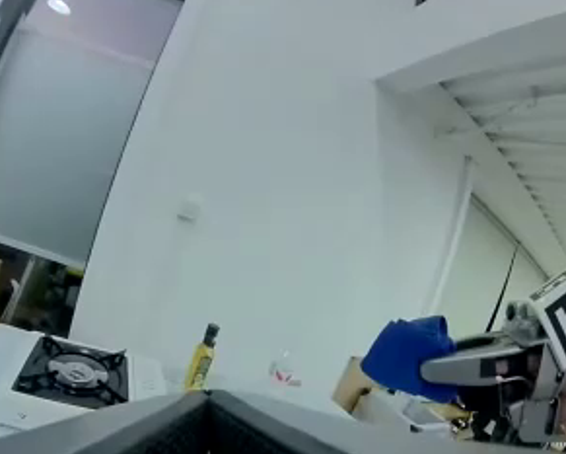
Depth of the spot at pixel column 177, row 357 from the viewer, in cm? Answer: 132.5 cm or so.
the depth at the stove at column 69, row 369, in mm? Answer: About 438 mm from the camera.
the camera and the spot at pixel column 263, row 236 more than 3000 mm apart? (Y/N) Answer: N.
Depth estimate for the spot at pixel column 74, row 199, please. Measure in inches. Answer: Approximately 51.9 in.
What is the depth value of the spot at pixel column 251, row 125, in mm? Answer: Close to 1422 mm.
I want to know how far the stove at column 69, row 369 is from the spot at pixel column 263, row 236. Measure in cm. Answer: roughly 112.8 cm
